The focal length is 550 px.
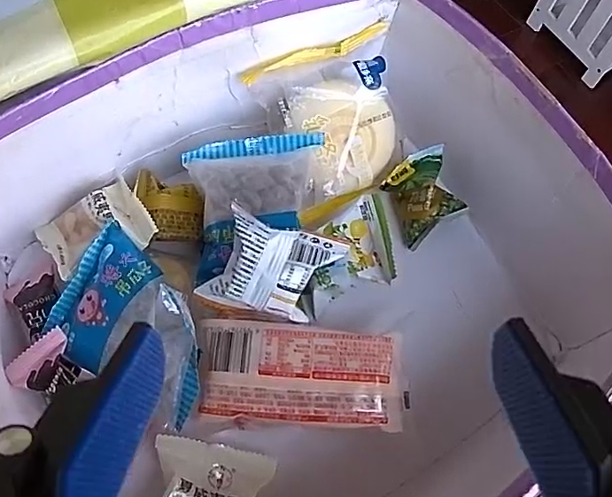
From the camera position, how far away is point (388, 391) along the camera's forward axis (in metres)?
0.266

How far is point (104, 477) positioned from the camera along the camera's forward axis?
3.32 inches

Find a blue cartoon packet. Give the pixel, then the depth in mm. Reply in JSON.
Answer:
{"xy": [103, 296], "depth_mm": 259}

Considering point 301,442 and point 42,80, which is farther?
point 301,442

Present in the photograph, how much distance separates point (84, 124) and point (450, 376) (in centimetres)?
25.4

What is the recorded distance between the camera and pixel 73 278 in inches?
10.52

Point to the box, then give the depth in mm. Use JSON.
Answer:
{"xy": [546, 105], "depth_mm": 270}

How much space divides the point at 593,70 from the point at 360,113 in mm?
977

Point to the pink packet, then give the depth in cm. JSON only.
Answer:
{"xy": [34, 362], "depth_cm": 24.8}

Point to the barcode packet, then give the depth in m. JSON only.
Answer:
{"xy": [275, 265], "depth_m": 0.258}

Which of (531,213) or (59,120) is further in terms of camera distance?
(531,213)

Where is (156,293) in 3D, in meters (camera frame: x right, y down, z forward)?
(-0.073, 0.023, 0.261)

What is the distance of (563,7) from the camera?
1.004m

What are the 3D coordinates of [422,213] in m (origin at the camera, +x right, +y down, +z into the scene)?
(0.072, -0.021, 0.332)

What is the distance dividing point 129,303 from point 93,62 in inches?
4.59

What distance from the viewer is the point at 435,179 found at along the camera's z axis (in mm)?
337

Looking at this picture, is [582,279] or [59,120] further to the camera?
[582,279]

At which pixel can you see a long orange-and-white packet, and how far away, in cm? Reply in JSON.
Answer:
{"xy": [302, 380], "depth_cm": 26.4}

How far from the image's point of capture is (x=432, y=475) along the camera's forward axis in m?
0.277

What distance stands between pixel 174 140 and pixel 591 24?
40.13 inches

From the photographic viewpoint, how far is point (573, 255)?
0.294 m

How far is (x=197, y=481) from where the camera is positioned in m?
0.266
